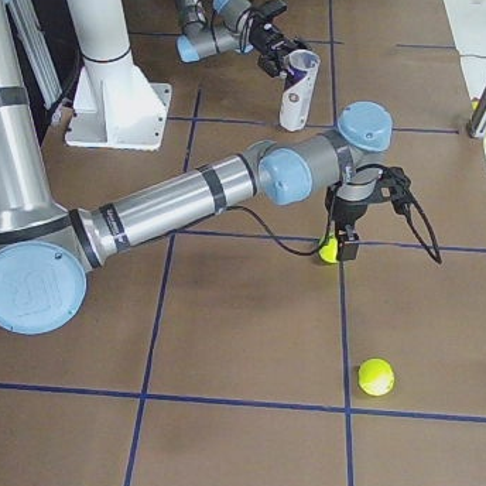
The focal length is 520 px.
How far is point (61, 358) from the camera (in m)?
1.065
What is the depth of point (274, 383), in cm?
103.5
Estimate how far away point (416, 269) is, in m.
1.194
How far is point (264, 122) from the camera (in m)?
1.472
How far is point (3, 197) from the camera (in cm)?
59.4
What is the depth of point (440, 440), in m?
0.975
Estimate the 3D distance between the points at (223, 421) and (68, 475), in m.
0.293
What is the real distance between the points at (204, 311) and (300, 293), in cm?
21.5
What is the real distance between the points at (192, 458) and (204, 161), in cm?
75.6
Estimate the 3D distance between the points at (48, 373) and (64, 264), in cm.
53.4
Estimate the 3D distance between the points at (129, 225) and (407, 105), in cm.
105.5
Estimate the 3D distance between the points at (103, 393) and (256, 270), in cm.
41.7
